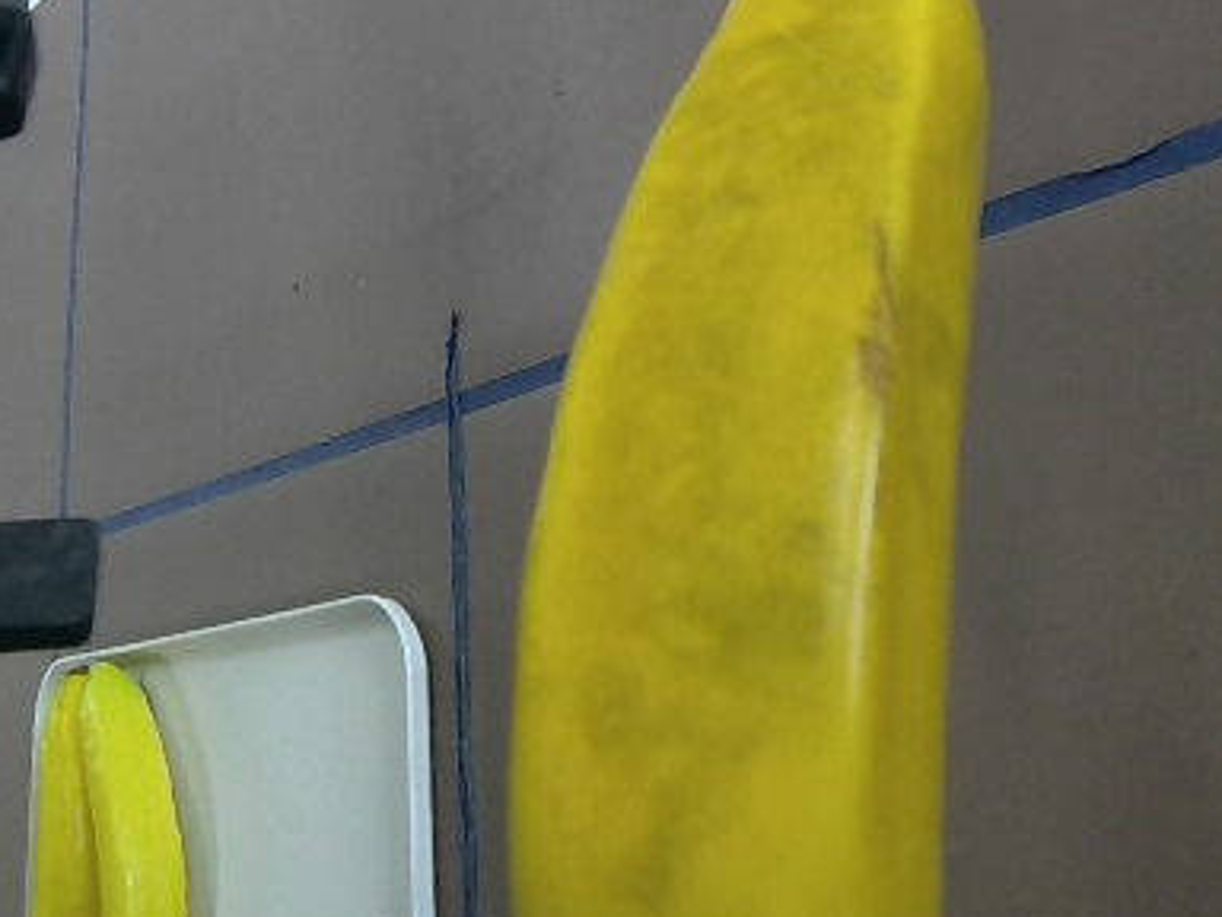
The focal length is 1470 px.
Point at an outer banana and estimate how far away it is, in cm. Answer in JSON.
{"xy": [730, 705], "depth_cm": 11.5}
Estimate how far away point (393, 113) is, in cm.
67.6
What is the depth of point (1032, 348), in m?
0.403
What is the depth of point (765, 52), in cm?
15.7
